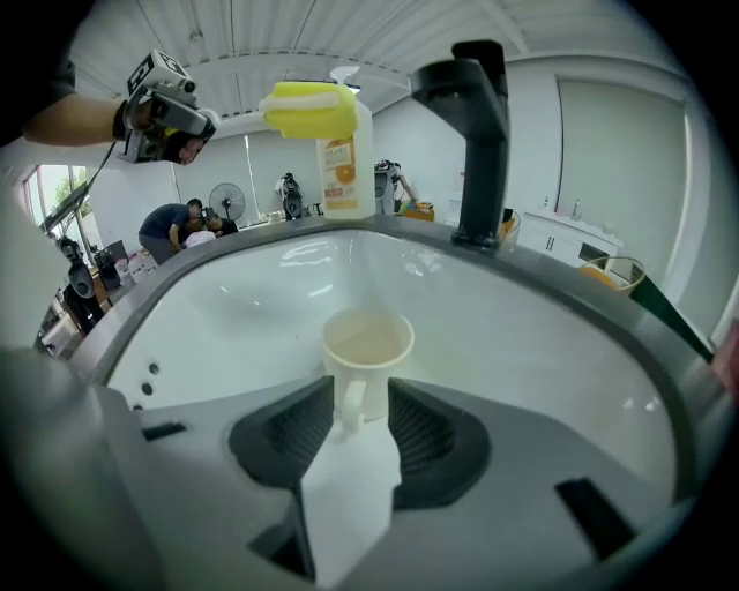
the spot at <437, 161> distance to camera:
2.27 metres
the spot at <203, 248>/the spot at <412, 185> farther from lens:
The spot at <412, 185>
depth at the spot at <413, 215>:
2.70 metres
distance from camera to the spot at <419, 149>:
2.42 metres
